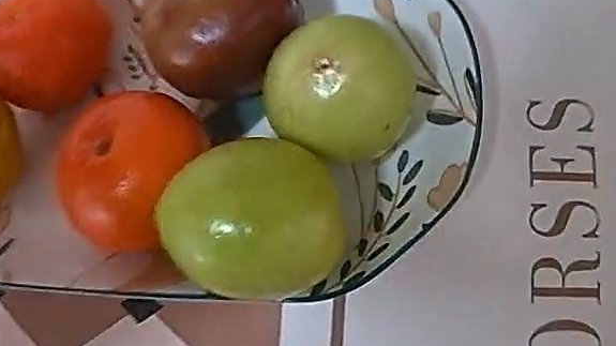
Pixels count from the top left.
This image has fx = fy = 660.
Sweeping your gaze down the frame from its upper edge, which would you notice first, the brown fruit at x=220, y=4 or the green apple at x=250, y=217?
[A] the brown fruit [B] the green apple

[A] the brown fruit

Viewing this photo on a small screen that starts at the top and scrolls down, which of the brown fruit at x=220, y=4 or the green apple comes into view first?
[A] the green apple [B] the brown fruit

[B] the brown fruit

